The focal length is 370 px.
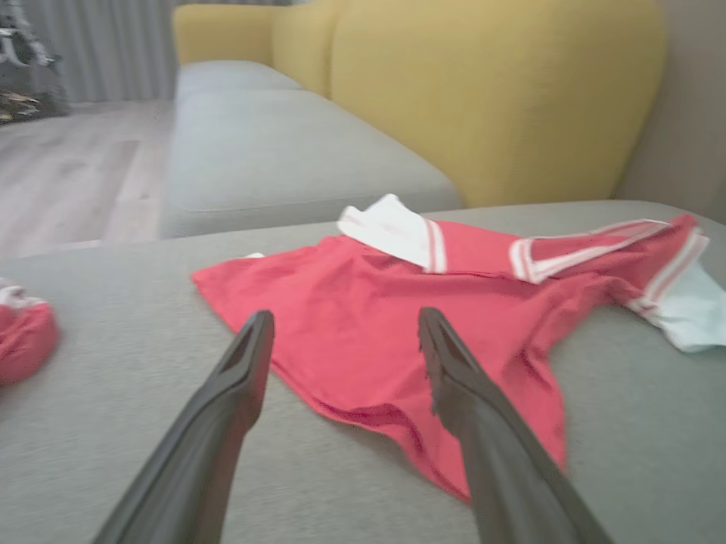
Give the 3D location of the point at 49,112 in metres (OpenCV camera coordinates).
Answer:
(-2.198, -1.125, 2.450)

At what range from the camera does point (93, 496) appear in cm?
17.9

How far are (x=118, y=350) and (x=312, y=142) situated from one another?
638mm

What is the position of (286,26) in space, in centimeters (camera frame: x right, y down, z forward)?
(-42.1, -136.4, 205.6)

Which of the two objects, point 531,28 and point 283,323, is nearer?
point 283,323

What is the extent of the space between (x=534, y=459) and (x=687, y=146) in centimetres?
89.6

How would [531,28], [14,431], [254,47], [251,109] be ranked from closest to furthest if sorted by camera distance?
[14,431] < [531,28] < [251,109] < [254,47]

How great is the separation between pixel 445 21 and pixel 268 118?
0.47 metres

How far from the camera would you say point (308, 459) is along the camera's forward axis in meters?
0.21

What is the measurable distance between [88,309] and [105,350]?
0.07m

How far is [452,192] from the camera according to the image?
0.75 meters

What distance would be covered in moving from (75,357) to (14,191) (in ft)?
5.58

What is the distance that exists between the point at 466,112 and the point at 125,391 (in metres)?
0.77

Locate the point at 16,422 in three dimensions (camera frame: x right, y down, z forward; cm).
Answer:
(-21.8, 9.5, 20.9)

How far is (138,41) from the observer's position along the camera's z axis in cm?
290.1

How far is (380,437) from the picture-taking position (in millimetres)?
222

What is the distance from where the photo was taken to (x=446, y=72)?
82.0 cm

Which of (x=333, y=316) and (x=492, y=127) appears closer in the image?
(x=333, y=316)

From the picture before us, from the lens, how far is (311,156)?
732mm

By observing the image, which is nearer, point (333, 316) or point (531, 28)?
point (333, 316)

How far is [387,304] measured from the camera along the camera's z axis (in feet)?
1.05

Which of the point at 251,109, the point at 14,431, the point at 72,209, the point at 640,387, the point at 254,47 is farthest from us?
the point at 254,47

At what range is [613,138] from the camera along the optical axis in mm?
716
